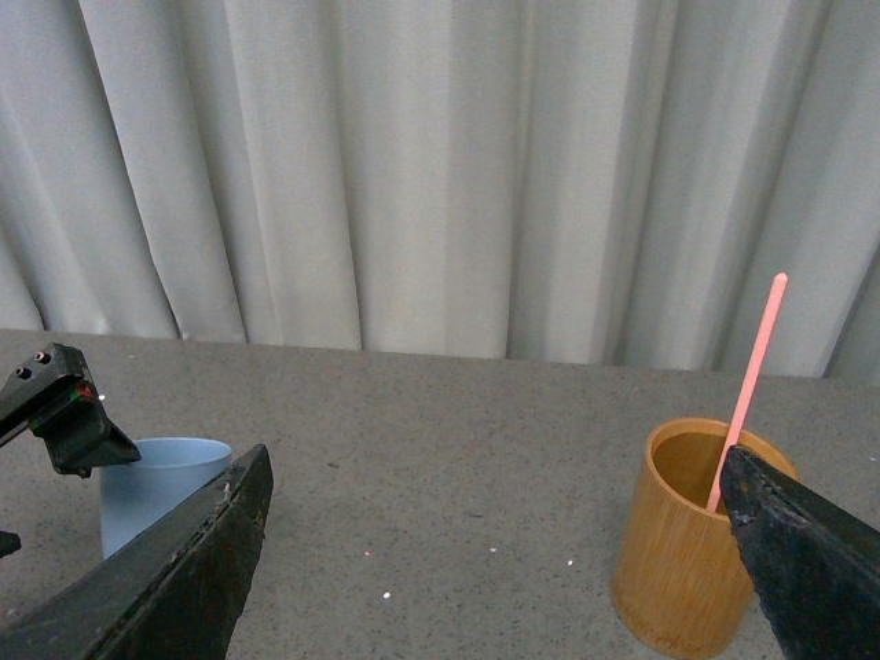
* **the coral-pink chopstick lateral side vs the fingertips:** right
* **fingertip centering move for the bamboo holder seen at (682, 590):** right 129 mm / down 210 mm
* **gripper advance to level with the bamboo holder:** 120 mm
* **forward fingertip travel left to the coral-pink chopstick:** 213 mm
